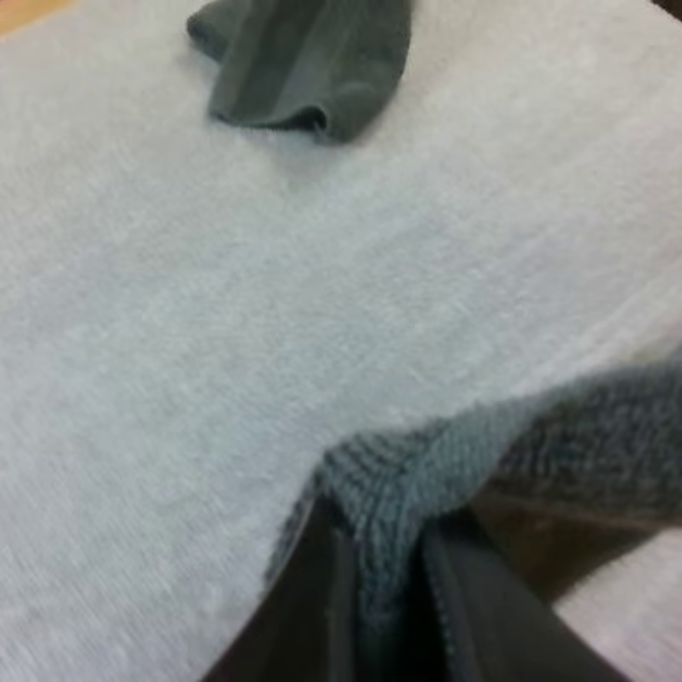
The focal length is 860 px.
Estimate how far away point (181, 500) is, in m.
0.41
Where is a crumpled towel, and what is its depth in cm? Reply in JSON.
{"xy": [301, 66], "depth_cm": 52.7}
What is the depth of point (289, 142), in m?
0.53
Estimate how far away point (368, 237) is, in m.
0.50
